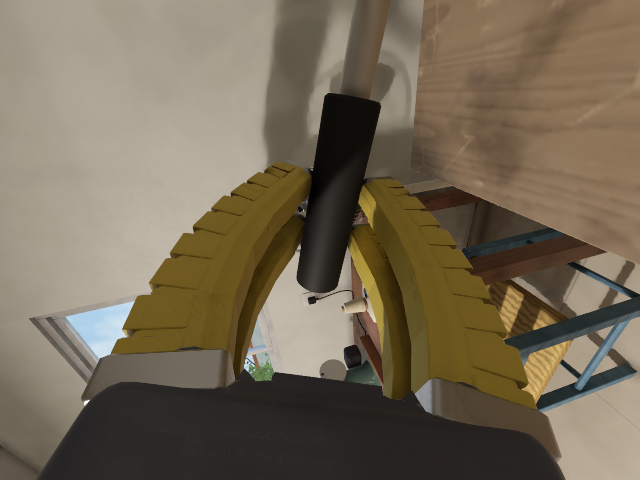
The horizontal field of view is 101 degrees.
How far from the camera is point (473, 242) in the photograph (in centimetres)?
146.2

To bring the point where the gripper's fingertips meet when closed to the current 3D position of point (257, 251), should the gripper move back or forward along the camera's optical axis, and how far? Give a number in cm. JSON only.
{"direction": "back", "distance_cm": 5.4}

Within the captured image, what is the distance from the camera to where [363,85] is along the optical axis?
0.11 meters

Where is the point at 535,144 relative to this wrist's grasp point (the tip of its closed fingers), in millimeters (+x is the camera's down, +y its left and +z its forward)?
(-66, -181, 82)

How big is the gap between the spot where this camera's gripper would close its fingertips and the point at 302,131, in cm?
91.2

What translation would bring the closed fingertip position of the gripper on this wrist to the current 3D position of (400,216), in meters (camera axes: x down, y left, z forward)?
(0.007, -0.027, -0.036)

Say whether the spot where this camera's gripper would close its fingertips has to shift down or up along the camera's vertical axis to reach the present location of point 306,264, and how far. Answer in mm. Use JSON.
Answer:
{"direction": "down", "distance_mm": 30}

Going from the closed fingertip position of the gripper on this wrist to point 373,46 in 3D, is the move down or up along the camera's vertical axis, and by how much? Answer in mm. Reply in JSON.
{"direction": "up", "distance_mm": 60}

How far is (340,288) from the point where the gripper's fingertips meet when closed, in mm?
1268

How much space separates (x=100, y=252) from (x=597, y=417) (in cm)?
205.1

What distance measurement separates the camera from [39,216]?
882 millimetres

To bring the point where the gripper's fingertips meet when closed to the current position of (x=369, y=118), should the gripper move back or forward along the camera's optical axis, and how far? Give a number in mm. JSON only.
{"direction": "back", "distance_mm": 34}

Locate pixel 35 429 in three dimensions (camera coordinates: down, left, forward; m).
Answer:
(0.937, 1.407, 1.298)

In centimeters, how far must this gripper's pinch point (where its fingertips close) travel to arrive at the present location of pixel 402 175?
111.1

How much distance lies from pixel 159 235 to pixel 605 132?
1.17 meters

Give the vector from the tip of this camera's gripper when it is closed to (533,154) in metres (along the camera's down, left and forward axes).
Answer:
(-0.058, -0.182, 0.085)

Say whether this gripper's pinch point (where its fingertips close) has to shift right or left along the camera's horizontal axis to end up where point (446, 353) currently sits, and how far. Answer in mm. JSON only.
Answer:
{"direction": "right", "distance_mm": 26}

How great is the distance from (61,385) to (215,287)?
5.796 feet

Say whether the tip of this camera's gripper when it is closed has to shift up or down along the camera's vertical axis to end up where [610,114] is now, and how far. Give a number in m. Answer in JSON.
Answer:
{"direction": "up", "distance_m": 0.068}

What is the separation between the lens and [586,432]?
110.9 centimetres
